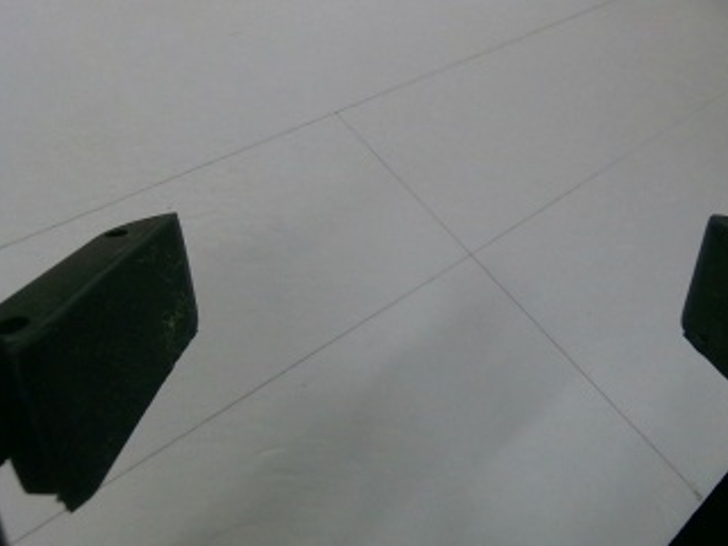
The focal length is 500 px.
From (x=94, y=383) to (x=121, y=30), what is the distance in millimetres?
237

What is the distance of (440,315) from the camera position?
0.172 metres

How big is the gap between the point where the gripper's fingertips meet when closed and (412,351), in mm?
65

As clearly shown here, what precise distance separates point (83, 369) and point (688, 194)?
234mm

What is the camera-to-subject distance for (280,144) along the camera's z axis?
21.2cm

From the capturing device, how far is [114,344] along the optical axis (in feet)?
0.233

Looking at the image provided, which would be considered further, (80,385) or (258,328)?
(258,328)

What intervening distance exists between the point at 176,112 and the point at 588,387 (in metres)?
0.198

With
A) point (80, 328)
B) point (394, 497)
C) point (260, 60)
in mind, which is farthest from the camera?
point (260, 60)

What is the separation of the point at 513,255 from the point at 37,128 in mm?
197

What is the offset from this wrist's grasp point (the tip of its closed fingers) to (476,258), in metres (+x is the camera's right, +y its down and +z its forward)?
(0.029, -0.001, 0.078)

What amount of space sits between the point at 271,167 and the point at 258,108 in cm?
3.6

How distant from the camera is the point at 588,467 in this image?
145 mm

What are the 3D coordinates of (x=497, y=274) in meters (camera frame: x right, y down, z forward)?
(0.050, 0.000, 0.182)

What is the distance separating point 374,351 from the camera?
16.4 cm

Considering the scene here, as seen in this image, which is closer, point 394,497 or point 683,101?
point 394,497

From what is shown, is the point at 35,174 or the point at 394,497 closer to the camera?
the point at 394,497

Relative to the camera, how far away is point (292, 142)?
213mm

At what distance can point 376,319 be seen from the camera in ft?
0.557

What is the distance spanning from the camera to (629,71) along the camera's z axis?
0.829 ft

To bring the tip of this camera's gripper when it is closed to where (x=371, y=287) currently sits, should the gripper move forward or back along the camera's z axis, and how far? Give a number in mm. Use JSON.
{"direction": "forward", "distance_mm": 70}

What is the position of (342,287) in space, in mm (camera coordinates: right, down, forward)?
(-7, 5, 176)

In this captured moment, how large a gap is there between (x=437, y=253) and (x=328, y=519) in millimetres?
97

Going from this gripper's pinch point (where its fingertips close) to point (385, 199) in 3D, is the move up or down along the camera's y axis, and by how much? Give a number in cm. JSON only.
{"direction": "up", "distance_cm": 2.5}

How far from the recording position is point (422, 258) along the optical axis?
0.184 m

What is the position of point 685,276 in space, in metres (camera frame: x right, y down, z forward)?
(0.128, 0.001, 0.185)

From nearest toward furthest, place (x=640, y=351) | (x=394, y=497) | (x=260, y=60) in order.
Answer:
(x=394, y=497)
(x=640, y=351)
(x=260, y=60)
